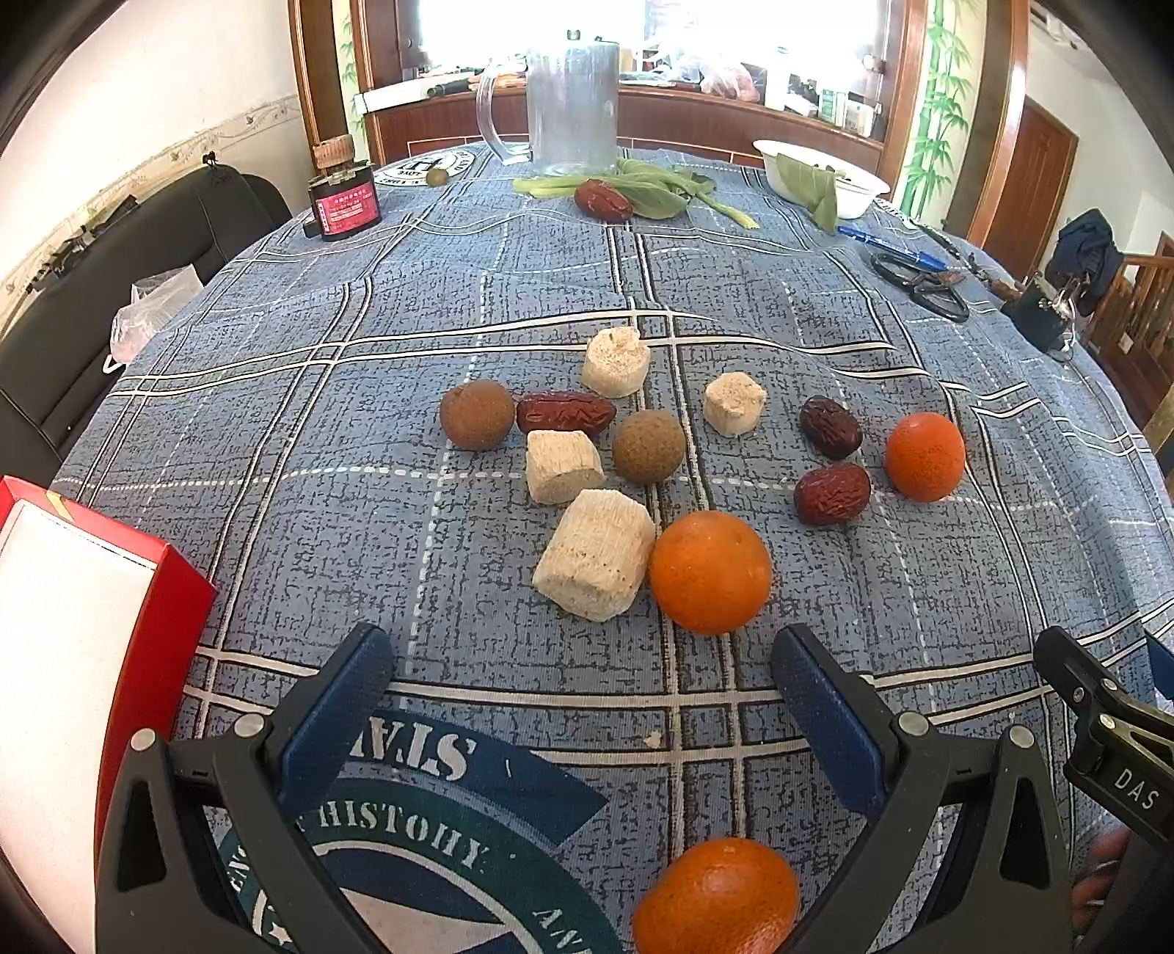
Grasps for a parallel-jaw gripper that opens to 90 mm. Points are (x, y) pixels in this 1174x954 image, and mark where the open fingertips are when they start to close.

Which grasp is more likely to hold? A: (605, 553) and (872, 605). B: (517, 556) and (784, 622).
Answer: B

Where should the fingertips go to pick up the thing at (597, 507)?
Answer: [[637, 668], [667, 504]]

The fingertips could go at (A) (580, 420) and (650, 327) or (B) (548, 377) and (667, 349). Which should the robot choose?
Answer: B

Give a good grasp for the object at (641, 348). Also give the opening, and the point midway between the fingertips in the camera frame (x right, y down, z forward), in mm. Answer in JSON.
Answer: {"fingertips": [[557, 363], [676, 372]], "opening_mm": 46, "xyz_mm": [13, -50, 170]}

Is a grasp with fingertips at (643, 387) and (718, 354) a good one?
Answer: No

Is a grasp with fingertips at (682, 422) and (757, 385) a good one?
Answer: Yes

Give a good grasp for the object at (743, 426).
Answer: [[676, 390], [784, 430]]

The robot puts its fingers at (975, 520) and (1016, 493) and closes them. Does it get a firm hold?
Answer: No

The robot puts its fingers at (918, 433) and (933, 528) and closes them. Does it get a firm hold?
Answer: Yes

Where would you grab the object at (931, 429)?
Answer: [[843, 436], [977, 503]]

